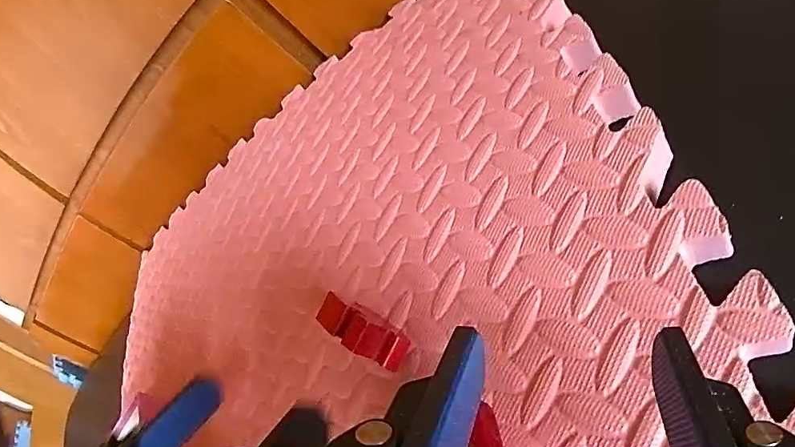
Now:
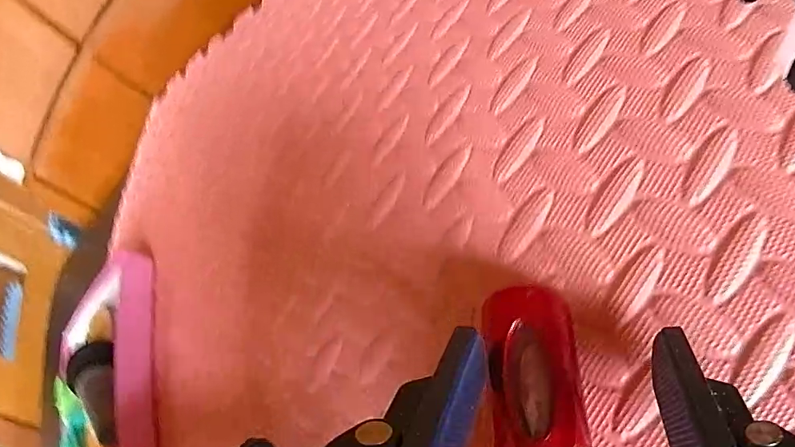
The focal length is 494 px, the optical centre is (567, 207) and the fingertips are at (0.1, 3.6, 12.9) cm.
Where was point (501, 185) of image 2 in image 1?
[437, 322]
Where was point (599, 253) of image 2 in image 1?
[514, 368]
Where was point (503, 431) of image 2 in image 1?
out of view
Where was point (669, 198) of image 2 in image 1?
[562, 316]
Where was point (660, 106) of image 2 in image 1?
[551, 239]
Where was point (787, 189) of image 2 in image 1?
[653, 294]
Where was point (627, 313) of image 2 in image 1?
[539, 412]
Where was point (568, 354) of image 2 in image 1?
out of view
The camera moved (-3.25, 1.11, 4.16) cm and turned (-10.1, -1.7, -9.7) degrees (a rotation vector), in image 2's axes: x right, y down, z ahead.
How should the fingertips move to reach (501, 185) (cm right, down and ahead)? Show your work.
In image 1: (437, 322)
Lens distortion: too large to triangulate
Depth ≈ 17.9 cm
Right of the camera = (x - centre x) × depth / focal length = (501 - 567) × 17.9 / 494 = -2.4 cm
Down from the camera = (y - centre y) × depth / focal length = (185 - 207) × 17.9 / 494 = -0.8 cm
From the fingertips = (right, down, depth) - fingertips = (-2.4, -0.8, 17.9) - (0.1, 3.6, 12.9) = (-2.5, -4.4, 5.0) cm
Is that point where the fingertips would close? no
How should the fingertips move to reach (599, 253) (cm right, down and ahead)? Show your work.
In image 1: (514, 368)
Lens distortion: small
Without the rotation = (514, 368) rotated by (10.1, 1.7, 9.7) degrees = (512, 267)
Shift in x = 512 - 599 = -87 px
Pixels from centre = 512 - 567 = -55 px
Depth = (focal length × move right - pixels from centre × move ahead) / shift = (494 × (-3.25) - (-55) × 4.16) / (-87) = (-1605.5 - (-228.8)) / (-87) = -1376.7 / (-87) = 15.8 cm
Right of the camera = (x - centre x) × depth / focal length = (599 - 567) × 15.8 / 494 = 1.0 cm
Down from the camera = (y - centre y) × depth / focal length = (253 - 207) × 15.8 / 494 = 1.5 cm
From the fingertips = (right, down, depth) - fingertips = (1.0, 1.5, 15.8) - (0.1, 3.6, 12.9) = (0.9, -2.1, 2.9) cm
Is that point where the fingertips would close? no
